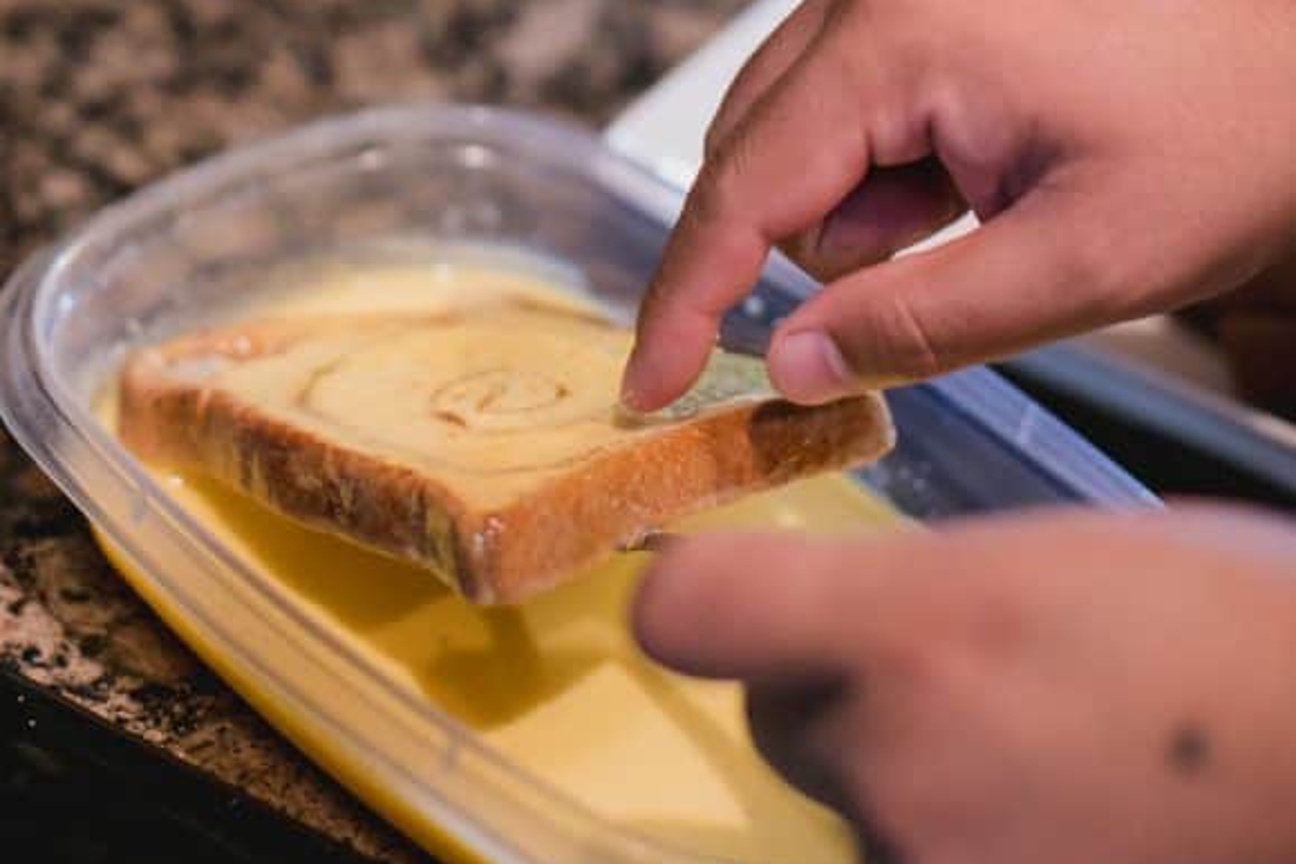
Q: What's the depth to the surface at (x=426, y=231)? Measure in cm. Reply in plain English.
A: The surface at (x=426, y=231) has a depth from the camera of 65.3 cm.
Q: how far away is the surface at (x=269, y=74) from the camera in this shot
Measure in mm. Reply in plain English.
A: From where the picture was taken, the surface at (x=269, y=74) is about 726 mm away.
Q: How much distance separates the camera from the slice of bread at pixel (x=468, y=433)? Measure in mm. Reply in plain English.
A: The camera sees the slice of bread at pixel (x=468, y=433) at a depth of 548 mm.
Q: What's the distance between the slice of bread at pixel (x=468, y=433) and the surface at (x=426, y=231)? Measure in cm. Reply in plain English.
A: Going straight from the slice of bread at pixel (x=468, y=433) to the surface at (x=426, y=231) covers 10.8 cm.
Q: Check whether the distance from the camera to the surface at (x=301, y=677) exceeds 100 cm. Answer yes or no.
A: No
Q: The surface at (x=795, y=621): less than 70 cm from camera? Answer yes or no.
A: Yes
